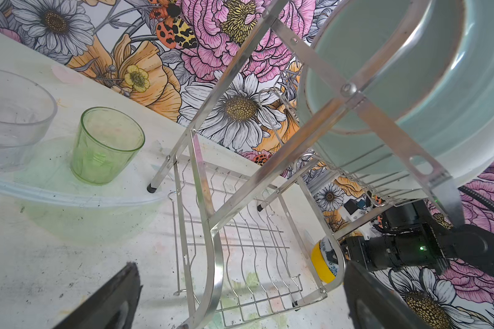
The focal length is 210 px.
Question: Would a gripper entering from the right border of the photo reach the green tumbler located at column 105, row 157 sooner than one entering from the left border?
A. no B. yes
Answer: A

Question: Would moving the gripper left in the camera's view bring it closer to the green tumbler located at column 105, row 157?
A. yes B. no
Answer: A

